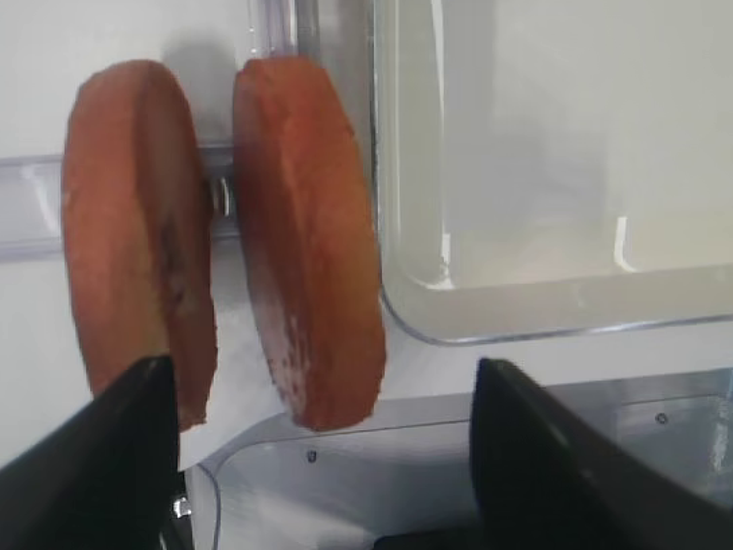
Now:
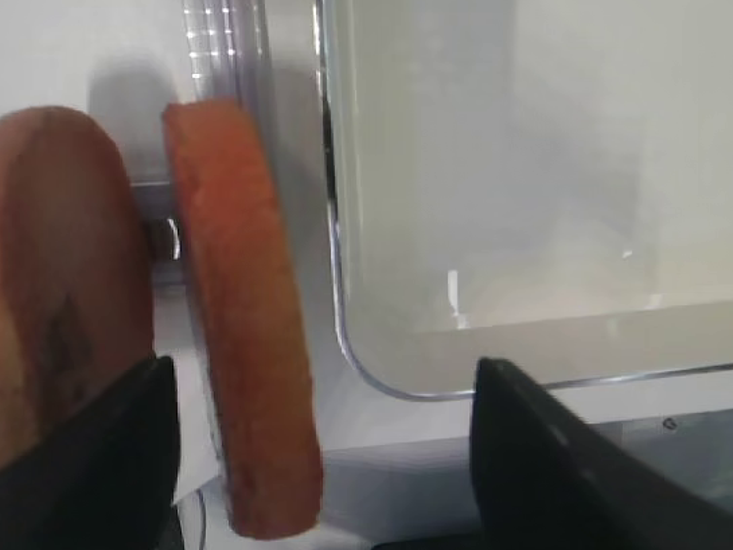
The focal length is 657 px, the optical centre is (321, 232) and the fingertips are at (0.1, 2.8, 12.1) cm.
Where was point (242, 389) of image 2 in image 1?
[325, 277]
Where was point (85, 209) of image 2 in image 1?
[176, 149]
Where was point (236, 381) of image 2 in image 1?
[320, 270]
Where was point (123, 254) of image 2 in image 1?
[195, 198]
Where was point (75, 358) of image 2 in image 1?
[177, 266]
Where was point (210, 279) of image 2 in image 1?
[299, 188]
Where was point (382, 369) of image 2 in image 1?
[405, 312]
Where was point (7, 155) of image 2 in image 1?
[131, 89]
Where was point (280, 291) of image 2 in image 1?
[358, 197]
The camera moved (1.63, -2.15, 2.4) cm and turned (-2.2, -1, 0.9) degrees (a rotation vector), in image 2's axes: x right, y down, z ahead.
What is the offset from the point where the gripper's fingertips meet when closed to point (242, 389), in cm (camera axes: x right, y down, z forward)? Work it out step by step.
In image 1: (325, 277)
Lens distortion: small
With the camera's turn undone = (325, 277) rotated by (2.2, 1, -0.9) degrees = (337, 252)
Parallax in y = 252 − 389 = -137 px
Pixels from centre = 252 − 232 = 20 px
Depth = (focal length × move down − pixels from centre × move ahead) / parallax = (657 × (-2.15) − 20 × 2.4) / (-137) = (-1412.55 − 48) / (-137) = -1460.55 / (-137) = 10.7 cm
Right of the camera = (x − centre x) × depth / focal length = (242 − 321) × 10.7 / 657 = -1.3 cm
Down from the camera = (y − centre y) × depth / focal length = (389 − 232) × 10.7 / 657 = 2.6 cm
Offset = (right, down, depth) − fingertips = (-1.3, 2.6, 10.7) − (0.1, 2.8, 12.1) = (-1.4, -0.2, -1.4) cm
Between the fingers? yes
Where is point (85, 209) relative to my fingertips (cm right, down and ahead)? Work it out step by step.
In image 1: (176, 149)
Lens distortion: small
With the camera's turn undone = (176, 149) rotated by (2.2, 1, -0.9) degrees = (186, 126)
Parallax in x = 186 − 85 = 101 px
Pixels from centre = 186 − 321 = -135 px
Depth = (focal length × move right − pixels from centre × move ahead) / parallax = (657 × 1.63 − (-135) × 2.4) / 101 = (1070.91 − (-324)) / 101 = 1394.91 / 101 = 13.8 cm
Right of the camera = (x − centre x) × depth / focal length = (85 − 321) × 13.8 / 657 = -5.0 cm
Down from the camera = (y − centre y) × depth / focal length = (209 − 232) × 13.8 / 657 = -0.5 cm
Offset = (right, down, depth) − fingertips = (-5.0, -0.5, 13.8) − (0.1, 2.8, 12.1) = (-5.1, -3.3, 1.7) cm
Between the fingers? no
